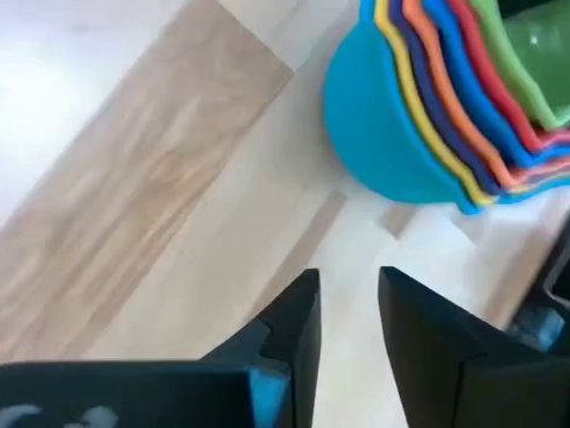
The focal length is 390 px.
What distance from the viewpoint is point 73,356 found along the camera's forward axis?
0.14 m

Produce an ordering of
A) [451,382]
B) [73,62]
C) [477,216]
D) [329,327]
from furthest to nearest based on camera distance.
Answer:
1. [477,216]
2. [329,327]
3. [73,62]
4. [451,382]

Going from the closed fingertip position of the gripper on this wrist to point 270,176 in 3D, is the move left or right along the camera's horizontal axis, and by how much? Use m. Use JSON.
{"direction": "left", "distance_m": 0.024}

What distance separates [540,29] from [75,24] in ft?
0.48

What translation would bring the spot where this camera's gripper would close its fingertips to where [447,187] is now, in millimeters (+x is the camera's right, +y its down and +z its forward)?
(30, -28, 4)

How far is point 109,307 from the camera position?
0.464 feet

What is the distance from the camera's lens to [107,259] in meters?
0.14

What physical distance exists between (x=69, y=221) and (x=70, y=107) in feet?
0.12

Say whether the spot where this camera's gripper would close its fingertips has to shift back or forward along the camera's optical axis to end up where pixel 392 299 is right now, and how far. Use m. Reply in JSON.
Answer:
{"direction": "back", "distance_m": 0.021}

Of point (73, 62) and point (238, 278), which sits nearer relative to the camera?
point (73, 62)

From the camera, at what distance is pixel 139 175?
0.14m

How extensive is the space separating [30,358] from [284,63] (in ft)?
0.46

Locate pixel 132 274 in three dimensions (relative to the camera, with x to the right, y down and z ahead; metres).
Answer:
(-0.055, 0.022, 0.143)

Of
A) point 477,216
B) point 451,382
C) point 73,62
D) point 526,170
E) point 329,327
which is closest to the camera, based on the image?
point 451,382

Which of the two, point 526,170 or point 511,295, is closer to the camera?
point 526,170

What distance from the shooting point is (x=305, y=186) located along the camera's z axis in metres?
0.16

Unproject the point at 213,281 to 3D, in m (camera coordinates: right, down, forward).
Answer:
(-0.028, 0.027, 0.154)

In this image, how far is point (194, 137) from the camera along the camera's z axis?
0.477ft

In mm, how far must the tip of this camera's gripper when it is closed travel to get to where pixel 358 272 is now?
72

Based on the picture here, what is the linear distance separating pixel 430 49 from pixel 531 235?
6.80 inches

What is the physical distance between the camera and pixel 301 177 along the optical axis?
0.533ft

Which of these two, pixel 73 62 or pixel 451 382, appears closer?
pixel 451 382

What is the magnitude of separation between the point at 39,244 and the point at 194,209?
0.166 feet

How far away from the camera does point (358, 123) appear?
0.441 feet

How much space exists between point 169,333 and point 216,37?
11.3 centimetres

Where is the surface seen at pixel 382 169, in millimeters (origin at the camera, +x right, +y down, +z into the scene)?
(35, -16, 136)

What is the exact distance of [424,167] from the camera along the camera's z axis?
11.3 centimetres
